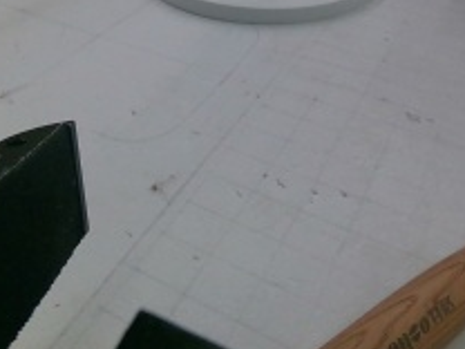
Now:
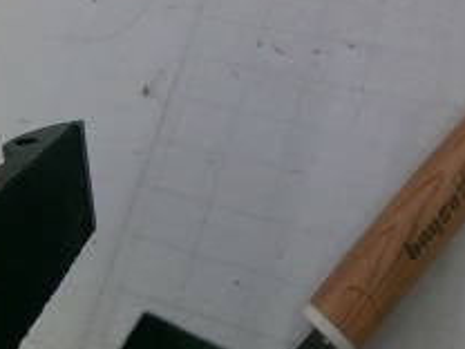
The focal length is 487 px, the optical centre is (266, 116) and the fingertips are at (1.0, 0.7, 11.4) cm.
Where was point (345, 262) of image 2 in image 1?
out of view
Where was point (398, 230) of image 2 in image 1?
[369, 336]
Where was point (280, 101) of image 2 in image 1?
[273, 222]
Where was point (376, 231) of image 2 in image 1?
[347, 334]
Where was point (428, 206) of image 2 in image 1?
[400, 320]
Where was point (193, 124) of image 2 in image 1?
[189, 223]
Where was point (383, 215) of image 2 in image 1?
[355, 323]
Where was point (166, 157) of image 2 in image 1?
[155, 244]
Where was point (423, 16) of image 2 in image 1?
[409, 185]
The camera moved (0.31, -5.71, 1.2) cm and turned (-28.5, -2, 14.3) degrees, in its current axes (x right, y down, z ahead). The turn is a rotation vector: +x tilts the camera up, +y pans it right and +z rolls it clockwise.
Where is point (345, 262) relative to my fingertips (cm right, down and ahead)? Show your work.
Same point in image 1: out of view, so can't triangulate
Depth ≈ 15.4 cm
Right of the camera = (x − centre x) × depth ÷ focal length = (345 − 266) × 15.4 ÷ 487 = 2.5 cm
Down from the camera = (y − centre y) × depth ÷ focal length = (262 − 116) × 15.4 ÷ 487 = 4.6 cm
Offset = (right, down, depth) − fingertips = (2.5, 4.6, 15.4) − (1.0, 0.7, 11.4) = (1.5, 3.9, 4.0) cm
Would the fingertips close on that exact spot? no
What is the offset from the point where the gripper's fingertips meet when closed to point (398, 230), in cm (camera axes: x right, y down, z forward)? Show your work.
Same point in image 1: (369, 336)
Lens distortion: small
With the camera's turn undone = (369, 336) rotated by (28.5, 2, -14.3) degrees = (397, 52)
Disparity in y = 52 − 230 = -178 px
Pixels from centre = 52 − 116 = -64 px
Depth = (focal length × move down − pixels from centre × move ahead) ÷ disparity = (487 × (-5.71) − (-64) × 1.2) ÷ (-178) = (-2780.77 − (-76.8)) ÷ (-178) = -2703.97 ÷ (-178) = 15.2 cm
Right of the camera = (x − centre x) × depth ÷ focal length = (398 − 266) × 15.2 ÷ 487 = 4.1 cm
Down from the camera = (y − centre y) × depth ÷ focal length = (230 − 116) × 15.2 ÷ 487 = 3.6 cm
Offset = (right, down, depth) − fingertips = (4.1, 3.6, 15.2) − (1.0, 0.7, 11.4) = (3.1, 2.9, 3.8) cm
Would the fingertips close on that exact spot? no
